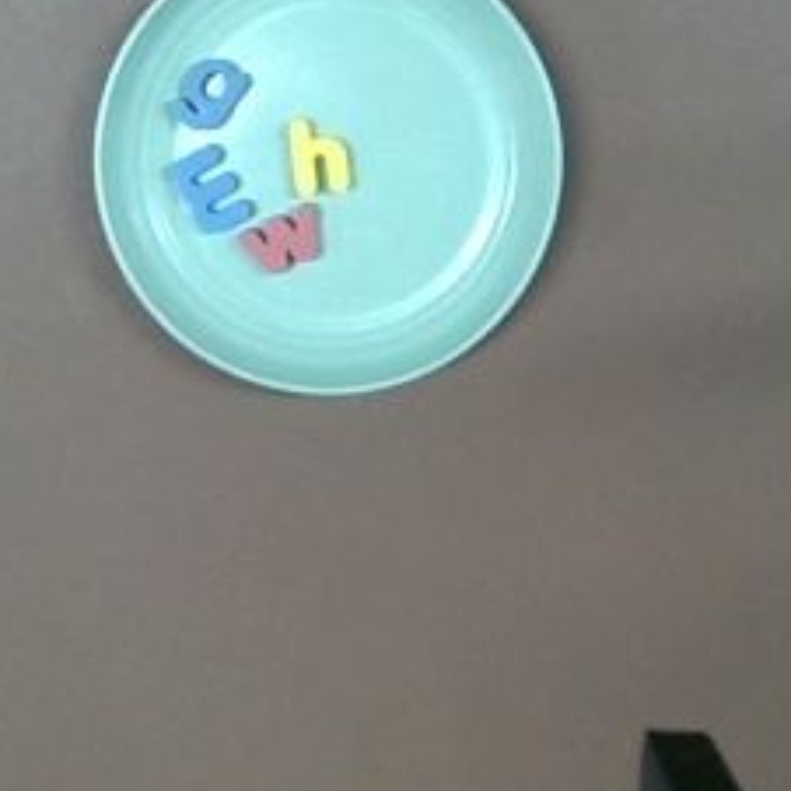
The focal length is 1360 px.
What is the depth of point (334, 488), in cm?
62.4
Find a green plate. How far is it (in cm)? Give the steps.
Location: (330, 162)
Opposite edges: (96, 161), (561, 161)
Size in pixels = 561 - 96 = 465 px
Physical size ≈ 20.0 cm
Distance from the camera = focal length × physical size / size in pixels = 1360 × 20.0 / 465 = 58.5 cm
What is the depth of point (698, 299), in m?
0.607
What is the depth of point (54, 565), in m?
0.634
